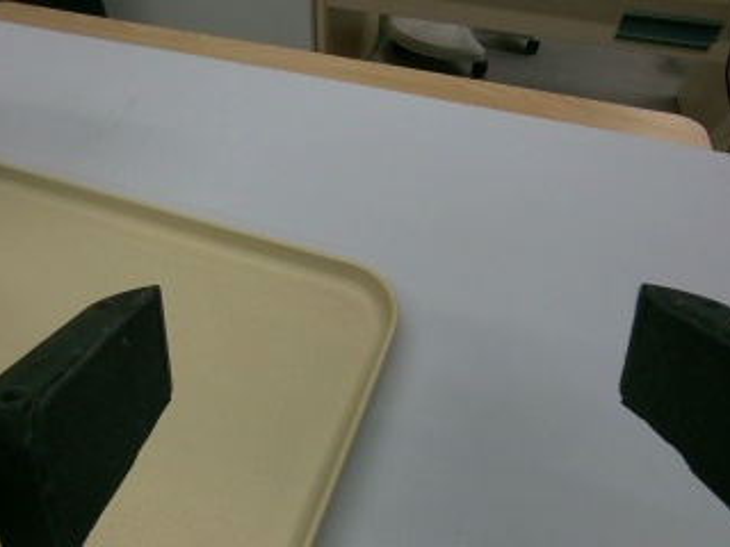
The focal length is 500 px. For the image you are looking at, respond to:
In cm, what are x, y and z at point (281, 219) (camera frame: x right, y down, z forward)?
(-4.9, -3.1, 29.0)

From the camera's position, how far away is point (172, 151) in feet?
1.104

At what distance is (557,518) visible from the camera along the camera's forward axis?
183mm

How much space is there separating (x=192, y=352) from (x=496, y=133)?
265 mm

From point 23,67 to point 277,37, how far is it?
1.165 meters

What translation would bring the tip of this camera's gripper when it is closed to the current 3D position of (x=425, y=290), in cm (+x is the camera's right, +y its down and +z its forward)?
(2.5, 0.2, 14.4)

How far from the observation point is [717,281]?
10.64 inches

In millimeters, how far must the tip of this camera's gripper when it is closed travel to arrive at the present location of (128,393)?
58

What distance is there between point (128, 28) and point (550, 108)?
1.490 ft

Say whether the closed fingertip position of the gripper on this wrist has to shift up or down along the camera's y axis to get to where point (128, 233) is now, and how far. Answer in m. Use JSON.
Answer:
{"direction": "up", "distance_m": 0.029}

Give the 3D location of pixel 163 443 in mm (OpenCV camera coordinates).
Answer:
(-79, 67, 192)

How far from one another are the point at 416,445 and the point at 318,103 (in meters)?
0.283

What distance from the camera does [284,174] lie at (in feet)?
1.054

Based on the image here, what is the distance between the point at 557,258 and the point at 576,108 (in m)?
0.231

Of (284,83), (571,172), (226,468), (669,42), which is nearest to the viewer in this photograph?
(226,468)

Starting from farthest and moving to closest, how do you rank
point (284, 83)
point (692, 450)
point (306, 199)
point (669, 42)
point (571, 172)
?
point (669, 42)
point (284, 83)
point (571, 172)
point (306, 199)
point (692, 450)

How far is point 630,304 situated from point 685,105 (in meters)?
1.703

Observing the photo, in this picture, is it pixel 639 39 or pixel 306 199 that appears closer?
pixel 306 199

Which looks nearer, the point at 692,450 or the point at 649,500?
the point at 692,450

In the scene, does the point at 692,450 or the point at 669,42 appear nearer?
the point at 692,450

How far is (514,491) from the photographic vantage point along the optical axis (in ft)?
0.618

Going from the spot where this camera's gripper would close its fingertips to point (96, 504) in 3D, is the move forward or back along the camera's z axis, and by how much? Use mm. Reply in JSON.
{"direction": "back", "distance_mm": 46}

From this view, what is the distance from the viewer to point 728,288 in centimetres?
26.8

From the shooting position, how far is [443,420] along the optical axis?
0.207m

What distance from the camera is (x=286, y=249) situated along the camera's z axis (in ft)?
0.846

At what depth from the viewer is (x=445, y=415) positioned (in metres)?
0.209

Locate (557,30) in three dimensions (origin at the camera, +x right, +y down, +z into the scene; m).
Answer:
(0.487, -0.616, 1.263)
